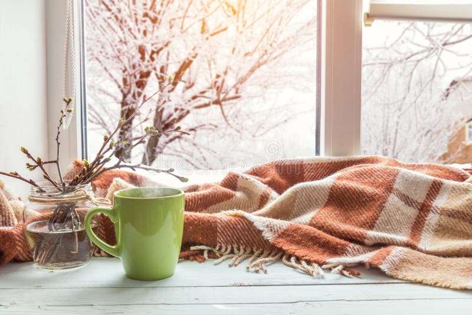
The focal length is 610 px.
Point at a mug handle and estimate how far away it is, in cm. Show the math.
Location: (94, 236)
Edges: (94, 207), (113, 255)
Size in pixels = sqrt((113 - 94)^2 + (255 - 207)^2) = 52 px
Actual size ≈ 6.5 cm
Distance = focal length * actual size / size in pixels = 610 * 6.5 / 52 = 76.2 cm
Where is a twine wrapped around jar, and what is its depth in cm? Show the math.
Location: (73, 198)
Edges: (28, 198), (109, 200)
Size in pixels = sqrt((109 - 28)^2 + (200 - 198)^2) = 81 px
Actual size ≈ 10.6 cm
Distance = focal length * actual size / size in pixels = 610 * 10.6 / 81 = 79.8 cm
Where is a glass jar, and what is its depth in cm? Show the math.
Location: (59, 225)
Edges: (58, 188), (59, 268)
Size in pixels = sqrt((59 - 58)^2 + (268 - 188)^2) = 80 px
Actual size ≈ 10.5 cm
Distance = focal length * actual size / size in pixels = 610 * 10.5 / 80 = 80.1 cm
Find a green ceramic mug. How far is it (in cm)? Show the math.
Location: (144, 230)
Edges: (139, 188), (150, 279)
Size in pixels = sqrt((150 - 139)^2 + (279 - 188)^2) = 92 px
Actual size ≈ 11.3 cm
Distance = focal length * actual size / size in pixels = 610 * 11.3 / 92 = 74.9 cm
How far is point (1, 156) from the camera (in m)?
0.901
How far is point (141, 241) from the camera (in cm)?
75.2
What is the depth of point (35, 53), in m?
1.028
